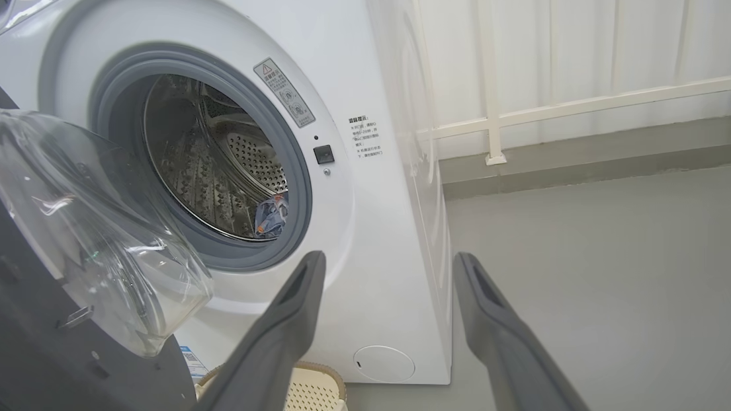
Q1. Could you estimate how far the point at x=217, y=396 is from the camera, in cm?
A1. About 6.0 cm.

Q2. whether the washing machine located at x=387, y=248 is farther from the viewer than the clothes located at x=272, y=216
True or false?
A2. False.

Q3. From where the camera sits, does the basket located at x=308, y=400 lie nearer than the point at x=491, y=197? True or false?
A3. True.

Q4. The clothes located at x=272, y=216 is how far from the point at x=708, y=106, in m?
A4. About 1.544 m.

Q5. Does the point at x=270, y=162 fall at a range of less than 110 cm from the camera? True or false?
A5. True.

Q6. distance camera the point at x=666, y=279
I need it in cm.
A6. About 64.8 cm.

